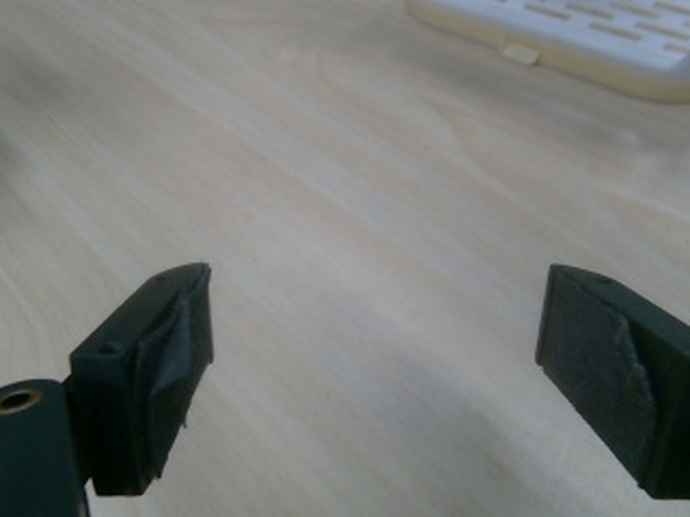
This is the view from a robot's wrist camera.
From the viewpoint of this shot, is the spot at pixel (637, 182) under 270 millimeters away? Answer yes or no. Yes.
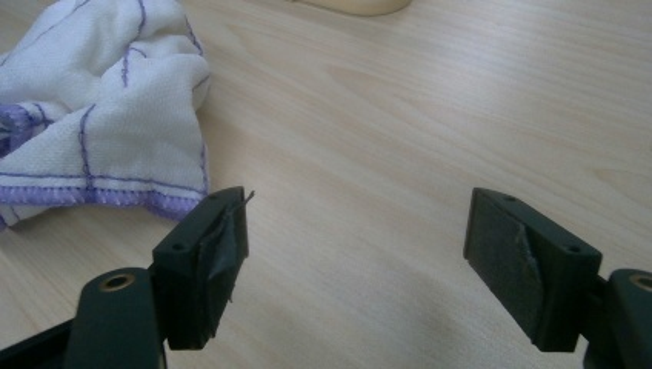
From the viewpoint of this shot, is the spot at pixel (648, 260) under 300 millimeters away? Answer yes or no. Yes.
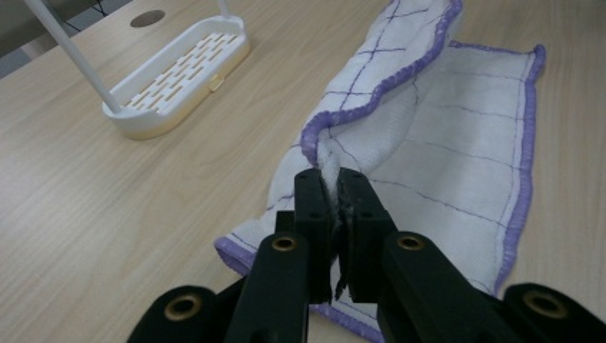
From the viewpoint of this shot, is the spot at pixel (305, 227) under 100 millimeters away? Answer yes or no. Yes.
